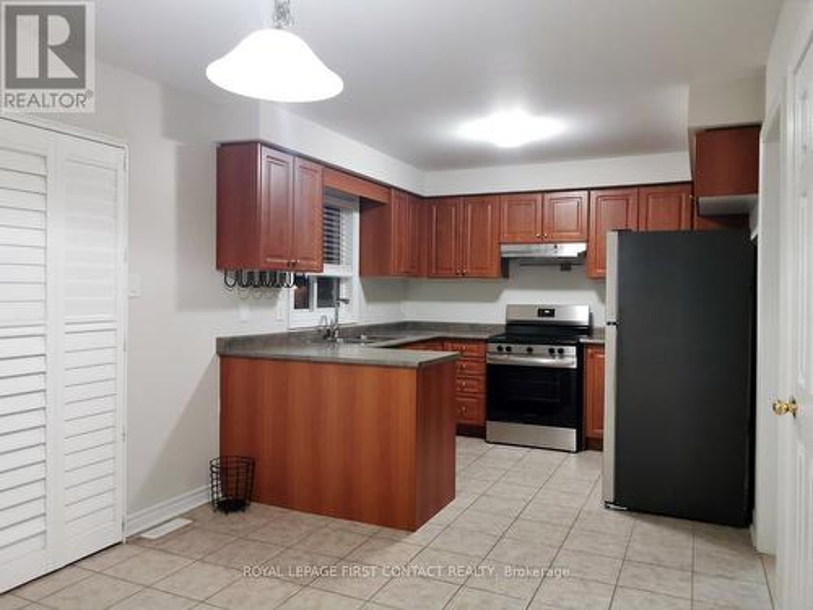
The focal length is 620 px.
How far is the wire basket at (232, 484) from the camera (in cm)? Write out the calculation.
Edges: (231, 455), (231, 512)
Actual size ≈ 34.5 cm
Size in the image = 512 - 455 = 57 px
Distance from the camera = focal length * actual size / size in the image = 620 * 34.5 / 57 = 375.3 cm
